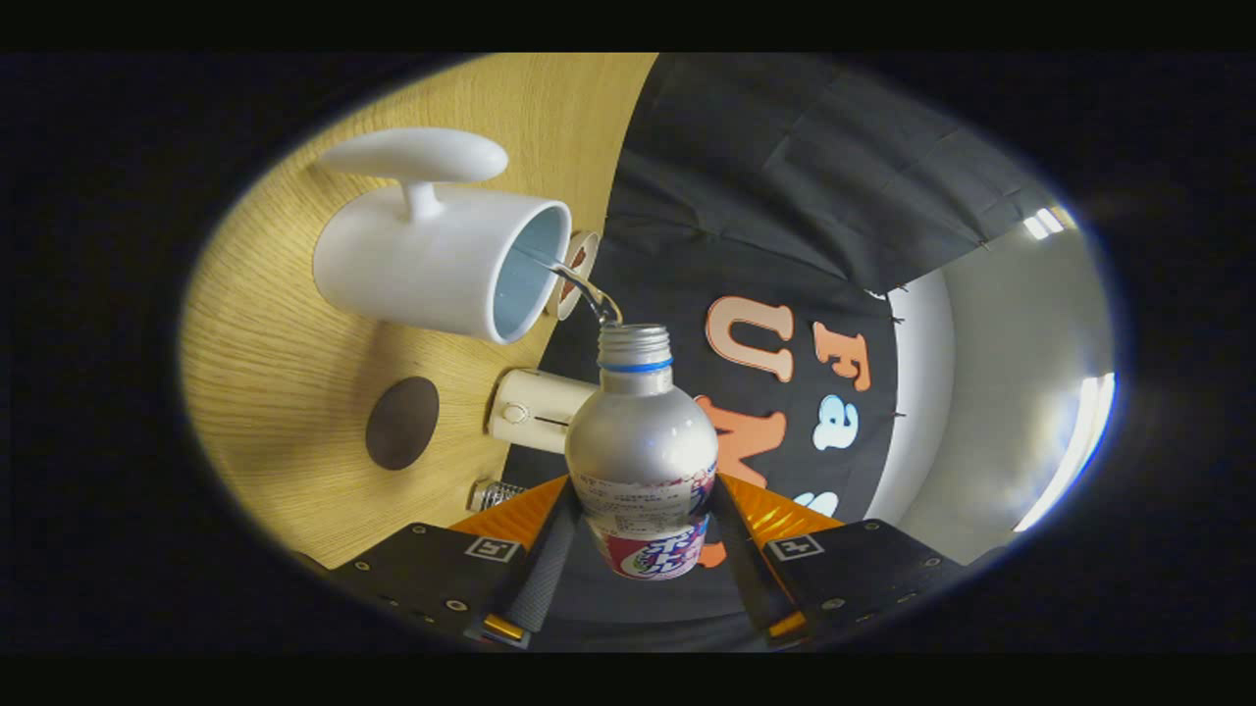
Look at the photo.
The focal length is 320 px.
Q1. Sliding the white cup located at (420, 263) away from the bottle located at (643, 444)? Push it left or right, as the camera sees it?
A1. left

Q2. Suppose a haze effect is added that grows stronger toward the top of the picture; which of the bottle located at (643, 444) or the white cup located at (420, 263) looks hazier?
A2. the white cup

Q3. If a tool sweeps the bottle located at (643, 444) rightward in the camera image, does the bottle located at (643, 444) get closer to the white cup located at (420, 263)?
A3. no

